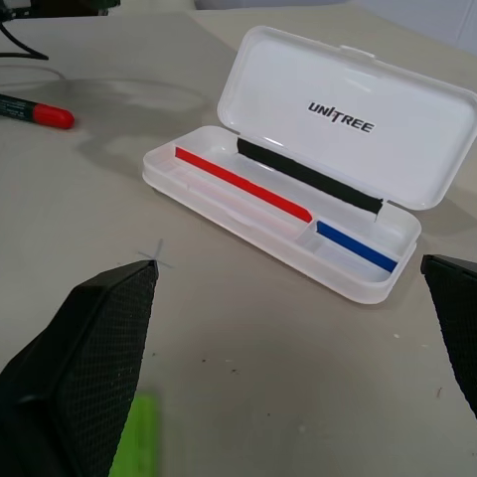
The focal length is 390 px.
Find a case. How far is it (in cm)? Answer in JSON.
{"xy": [383, 133], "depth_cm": 27.4}
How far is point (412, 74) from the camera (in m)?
0.27
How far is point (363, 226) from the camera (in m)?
0.28
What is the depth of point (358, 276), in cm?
22.4
